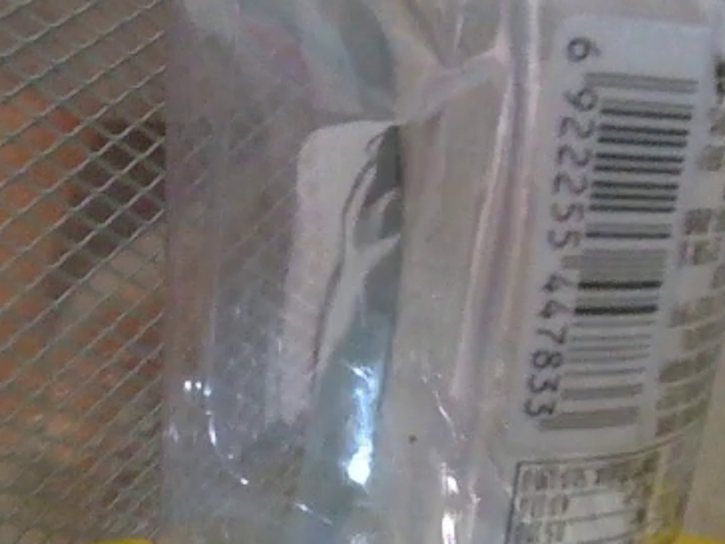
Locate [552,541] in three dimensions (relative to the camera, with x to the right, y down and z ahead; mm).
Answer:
(17, 24, 68)

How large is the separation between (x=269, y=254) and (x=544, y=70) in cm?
3.0

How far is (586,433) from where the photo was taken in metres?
0.066

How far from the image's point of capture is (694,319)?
67 mm

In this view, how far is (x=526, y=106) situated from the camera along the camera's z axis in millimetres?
61

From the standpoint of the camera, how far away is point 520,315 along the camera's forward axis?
6.4 centimetres

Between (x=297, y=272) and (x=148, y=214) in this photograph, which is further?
(x=148, y=214)

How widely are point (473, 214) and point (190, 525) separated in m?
0.043

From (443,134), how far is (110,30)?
0.163 feet

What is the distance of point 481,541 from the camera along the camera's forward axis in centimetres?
6.8

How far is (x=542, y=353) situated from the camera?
0.064m

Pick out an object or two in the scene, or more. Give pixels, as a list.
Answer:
- clear bottle (453,200)

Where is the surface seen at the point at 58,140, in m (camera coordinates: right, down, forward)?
(-0.034, -0.015, 0.089)

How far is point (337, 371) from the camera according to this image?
7.2 cm

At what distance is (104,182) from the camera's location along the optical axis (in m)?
0.094

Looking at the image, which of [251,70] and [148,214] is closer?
[251,70]
